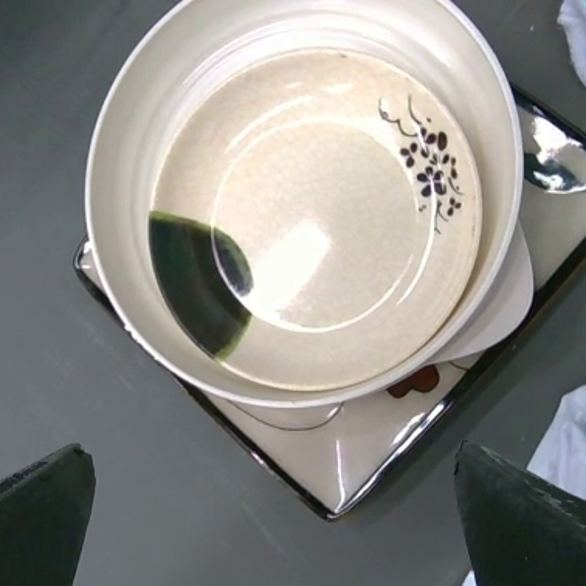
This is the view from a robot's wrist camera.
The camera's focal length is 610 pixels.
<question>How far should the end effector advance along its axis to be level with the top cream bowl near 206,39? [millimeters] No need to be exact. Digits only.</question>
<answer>224</answer>
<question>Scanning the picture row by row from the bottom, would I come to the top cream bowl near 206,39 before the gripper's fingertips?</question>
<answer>no</answer>
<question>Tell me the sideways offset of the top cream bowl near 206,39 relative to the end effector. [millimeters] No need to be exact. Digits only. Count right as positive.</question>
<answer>-34</answer>
